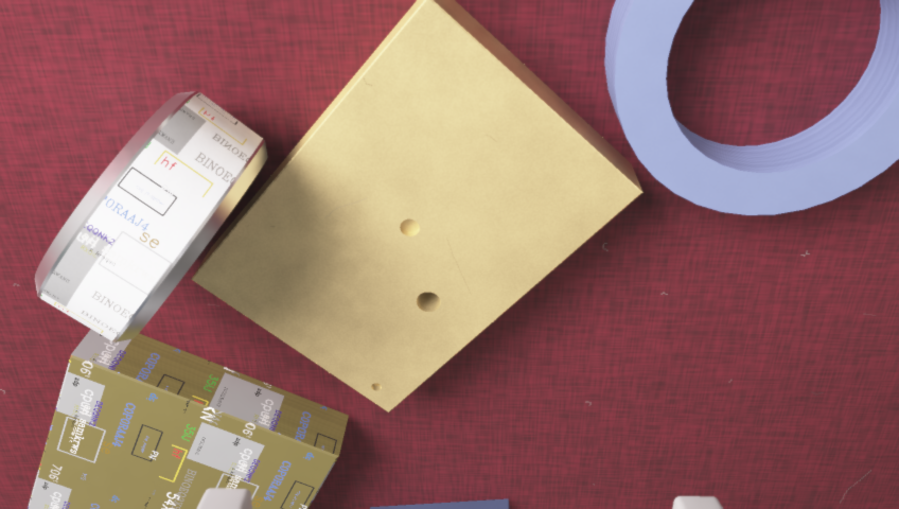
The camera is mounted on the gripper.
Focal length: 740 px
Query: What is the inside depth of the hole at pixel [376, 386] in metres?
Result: 0.003
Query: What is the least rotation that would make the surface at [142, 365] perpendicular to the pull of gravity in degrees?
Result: 90
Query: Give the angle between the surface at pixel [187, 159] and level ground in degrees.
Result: 64
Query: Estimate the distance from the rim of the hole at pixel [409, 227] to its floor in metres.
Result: 0.003
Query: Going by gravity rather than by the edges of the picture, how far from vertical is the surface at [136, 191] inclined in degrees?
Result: 50
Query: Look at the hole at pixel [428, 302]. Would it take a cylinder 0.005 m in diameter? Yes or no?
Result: Yes
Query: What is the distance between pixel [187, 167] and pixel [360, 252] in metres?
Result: 0.077
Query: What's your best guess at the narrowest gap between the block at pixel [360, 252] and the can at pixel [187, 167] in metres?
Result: 0.005
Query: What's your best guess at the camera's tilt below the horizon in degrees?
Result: 59
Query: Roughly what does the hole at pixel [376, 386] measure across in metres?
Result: 0.004
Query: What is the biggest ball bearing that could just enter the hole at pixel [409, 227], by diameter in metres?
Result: 0.007
